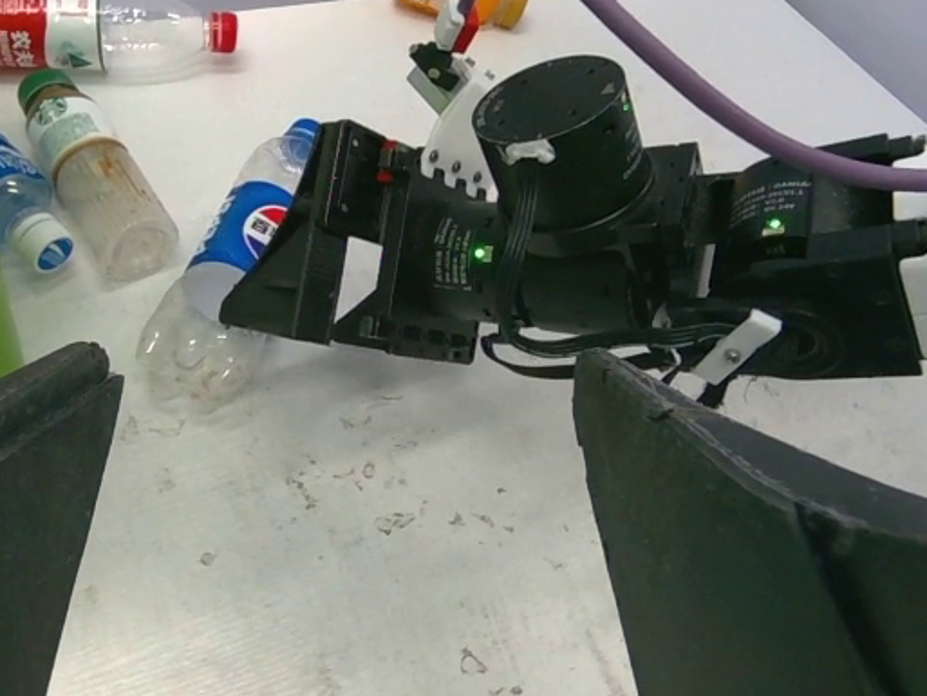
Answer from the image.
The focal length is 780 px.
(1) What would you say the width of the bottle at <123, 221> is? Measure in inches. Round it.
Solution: 2in
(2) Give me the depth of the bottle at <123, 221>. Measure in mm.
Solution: 473mm
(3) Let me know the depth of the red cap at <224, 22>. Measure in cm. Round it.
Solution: 61cm
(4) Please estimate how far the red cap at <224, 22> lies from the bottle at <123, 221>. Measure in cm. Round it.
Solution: 22cm
